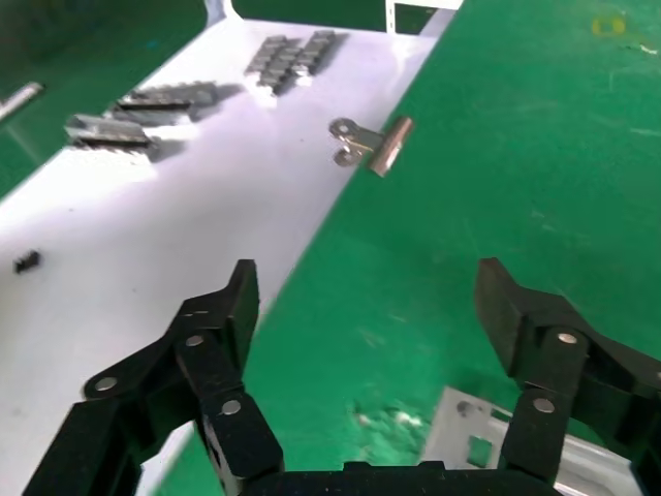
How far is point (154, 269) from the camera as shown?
18.48 inches

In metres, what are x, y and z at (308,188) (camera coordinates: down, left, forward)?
(-0.067, 0.025, 0.513)

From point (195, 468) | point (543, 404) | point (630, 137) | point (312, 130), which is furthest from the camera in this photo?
point (312, 130)

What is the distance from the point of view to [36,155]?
5.960 feet

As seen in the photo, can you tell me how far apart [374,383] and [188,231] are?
31.4cm

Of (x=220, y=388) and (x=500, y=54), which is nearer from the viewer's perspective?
(x=220, y=388)

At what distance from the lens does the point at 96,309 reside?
1.467 feet

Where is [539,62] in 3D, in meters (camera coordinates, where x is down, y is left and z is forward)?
(-0.175, -0.198, 0.422)

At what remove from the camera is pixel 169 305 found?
440mm

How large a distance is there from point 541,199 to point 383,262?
4.94 inches

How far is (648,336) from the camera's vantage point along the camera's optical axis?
0.252m

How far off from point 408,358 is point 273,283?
20.7cm

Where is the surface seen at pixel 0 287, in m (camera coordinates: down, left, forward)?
(0.043, 0.354, 0.482)

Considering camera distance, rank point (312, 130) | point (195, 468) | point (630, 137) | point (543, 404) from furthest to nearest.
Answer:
point (312, 130), point (630, 137), point (195, 468), point (543, 404)

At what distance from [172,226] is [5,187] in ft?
5.354

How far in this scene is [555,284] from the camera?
0.279 meters

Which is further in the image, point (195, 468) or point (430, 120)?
point (430, 120)

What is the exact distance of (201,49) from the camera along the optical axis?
737 millimetres

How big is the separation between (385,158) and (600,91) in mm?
203

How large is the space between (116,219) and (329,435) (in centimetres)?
39.6

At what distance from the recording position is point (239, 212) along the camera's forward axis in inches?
19.81

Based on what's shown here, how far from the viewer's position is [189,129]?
603 millimetres

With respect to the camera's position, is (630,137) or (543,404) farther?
(630,137)
